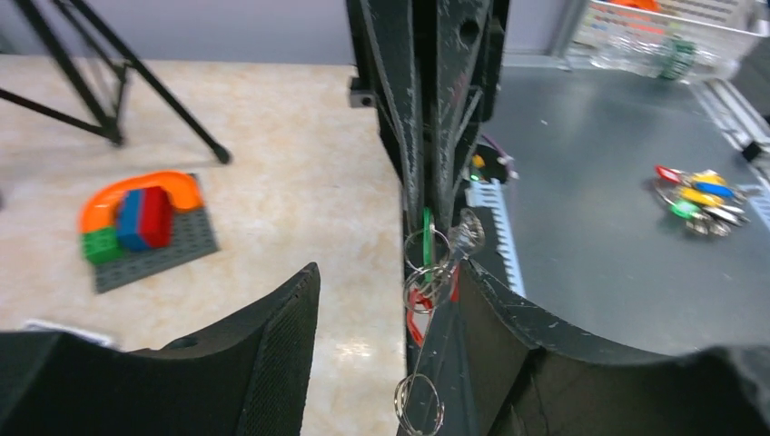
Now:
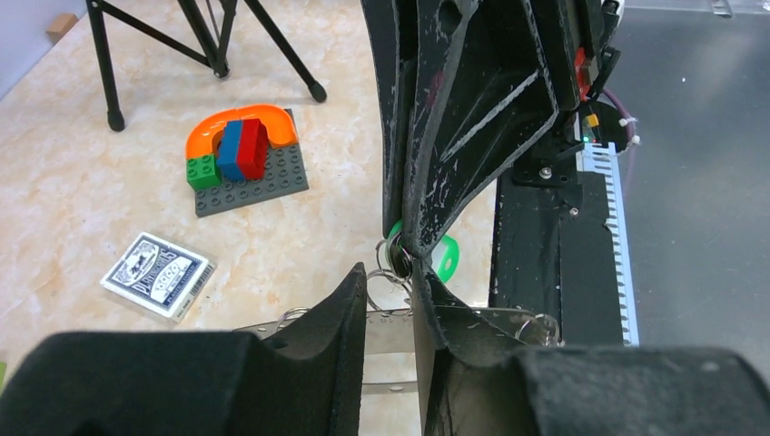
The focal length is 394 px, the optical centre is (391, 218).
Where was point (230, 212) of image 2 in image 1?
[134, 284]
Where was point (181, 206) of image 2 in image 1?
[75, 285]
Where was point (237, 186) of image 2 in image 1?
[141, 256]
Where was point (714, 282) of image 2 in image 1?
[589, 290]
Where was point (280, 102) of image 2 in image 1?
[182, 167]
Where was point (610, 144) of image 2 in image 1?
[494, 181]
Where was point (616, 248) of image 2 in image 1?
[508, 270]
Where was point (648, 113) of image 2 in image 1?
[521, 151]
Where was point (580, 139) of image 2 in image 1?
[469, 178]
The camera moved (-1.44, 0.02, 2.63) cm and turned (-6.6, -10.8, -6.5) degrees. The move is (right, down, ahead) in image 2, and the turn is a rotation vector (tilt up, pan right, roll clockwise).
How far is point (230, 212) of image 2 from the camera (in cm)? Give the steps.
Same point in image 1: (134, 284)
Lens distortion: small
Without the rotation = (134, 284) rotated by (6.6, 10.8, 6.5) degrees = (228, 212)
Shift in x = 228 - 230 = -2 px, too small to triangulate
Depth ≈ 44.1 cm
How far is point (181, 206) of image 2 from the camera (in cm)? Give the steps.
Same point in image 1: (75, 285)
Lens distortion: small
Without the rotation = (75, 285) rotated by (6.6, 10.8, 6.5) degrees = (181, 206)
Shift in x = 181 - 181 = 0 px, too small to triangulate
Depth ≈ 44.9 cm
